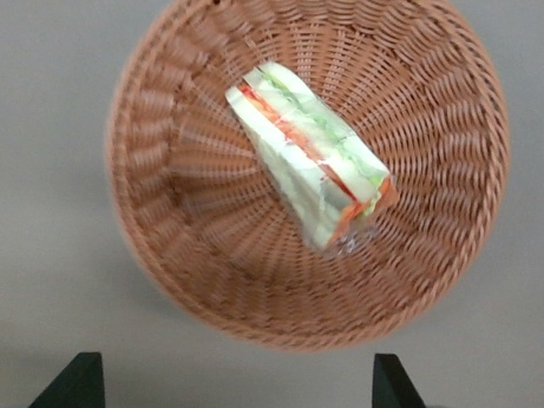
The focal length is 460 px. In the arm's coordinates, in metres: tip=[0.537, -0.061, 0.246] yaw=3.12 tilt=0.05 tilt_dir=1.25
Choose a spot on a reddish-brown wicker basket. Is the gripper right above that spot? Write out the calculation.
Reddish-brown wicker basket: pixel (375, 41)
Going straight down, the gripper lands at: (263, 220)
Offset right in the image ≈ 0.089 m
Offset up in the image ≈ 0.140 m
Image right, in the arm's axes = (cos(yaw), sin(yaw)) = (cos(3.12), sin(3.12)) = (-1.000, 0.022)
Image up, in the arm's axes = (-sin(yaw), cos(yaw)) = (-0.022, -1.000)
Move = offset right · image right + offset up · image up = 0.089 · (-1.000, 0.022) + 0.140 · (-0.022, -1.000) = (-0.092, -0.138) m
Target = tip + move = (0.537, -0.061) + (-0.092, -0.138) = (0.445, -0.199) m
Distance to move = √((-0.092)² + (-0.138)²) = 0.166 m
Lined up (within 0.02 m)? 0.166 ≥ 0.02, so no
